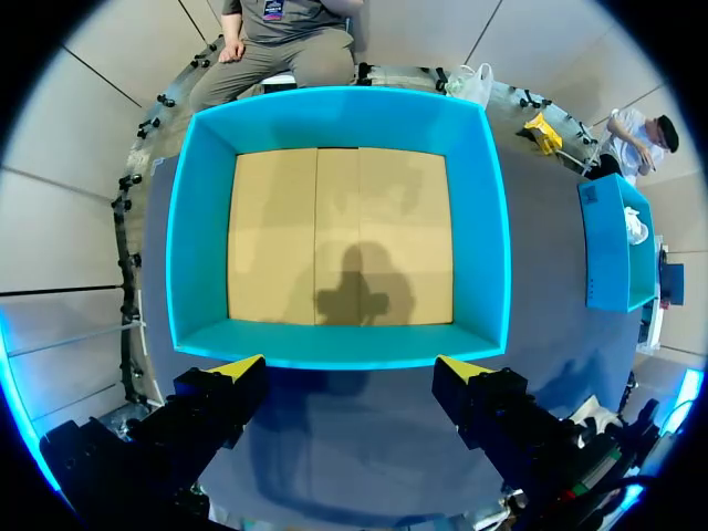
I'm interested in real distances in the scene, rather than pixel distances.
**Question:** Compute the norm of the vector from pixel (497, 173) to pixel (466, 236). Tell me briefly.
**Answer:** Looks like 10.8 cm.

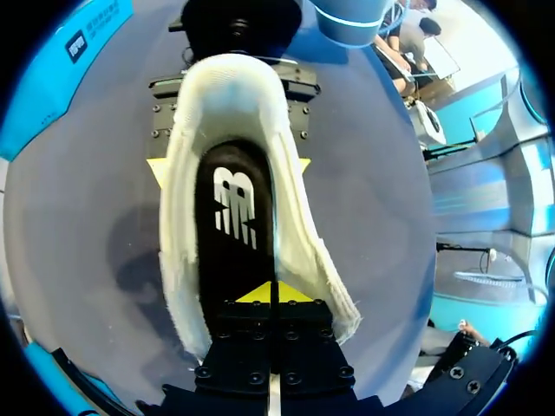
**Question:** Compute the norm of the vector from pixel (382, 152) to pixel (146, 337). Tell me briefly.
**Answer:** Looks like 38.7 cm.

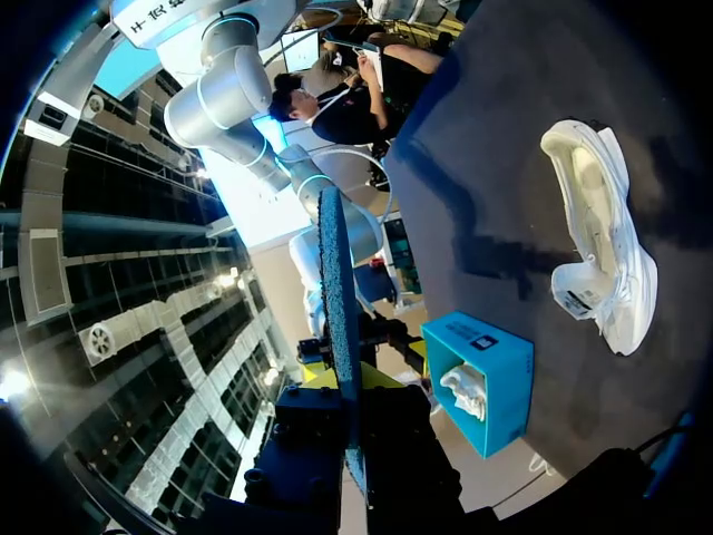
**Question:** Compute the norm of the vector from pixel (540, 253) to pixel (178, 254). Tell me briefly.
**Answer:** Looks like 550.6 cm.

